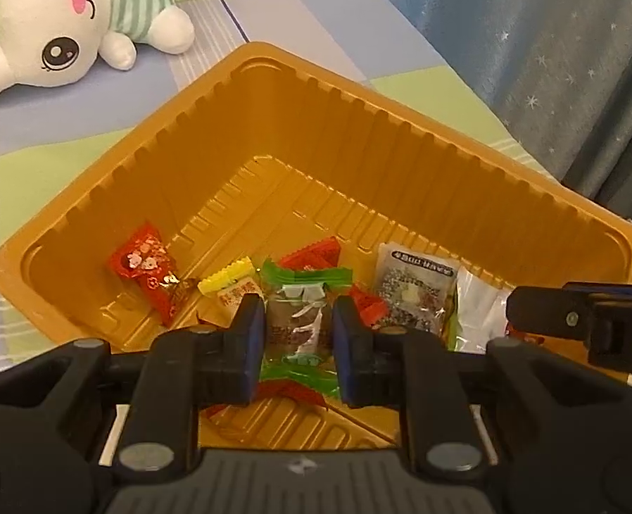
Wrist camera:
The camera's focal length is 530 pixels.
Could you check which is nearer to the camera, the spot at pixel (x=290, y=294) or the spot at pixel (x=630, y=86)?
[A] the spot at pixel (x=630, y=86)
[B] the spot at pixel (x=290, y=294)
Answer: [B] the spot at pixel (x=290, y=294)
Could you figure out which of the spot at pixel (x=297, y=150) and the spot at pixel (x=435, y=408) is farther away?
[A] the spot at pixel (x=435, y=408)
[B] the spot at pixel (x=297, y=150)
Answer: [B] the spot at pixel (x=297, y=150)
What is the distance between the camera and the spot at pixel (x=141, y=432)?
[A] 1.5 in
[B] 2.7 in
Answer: [B] 2.7 in
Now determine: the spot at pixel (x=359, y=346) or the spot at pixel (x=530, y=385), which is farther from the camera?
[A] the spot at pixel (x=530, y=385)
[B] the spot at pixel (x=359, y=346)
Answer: [B] the spot at pixel (x=359, y=346)
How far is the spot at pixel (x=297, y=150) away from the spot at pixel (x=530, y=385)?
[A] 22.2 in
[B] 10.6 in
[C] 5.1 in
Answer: [B] 10.6 in
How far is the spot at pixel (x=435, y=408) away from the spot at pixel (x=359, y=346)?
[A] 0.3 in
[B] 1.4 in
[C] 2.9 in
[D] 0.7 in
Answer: [B] 1.4 in
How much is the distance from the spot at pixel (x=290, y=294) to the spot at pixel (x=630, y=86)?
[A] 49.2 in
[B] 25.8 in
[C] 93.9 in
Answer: [A] 49.2 in
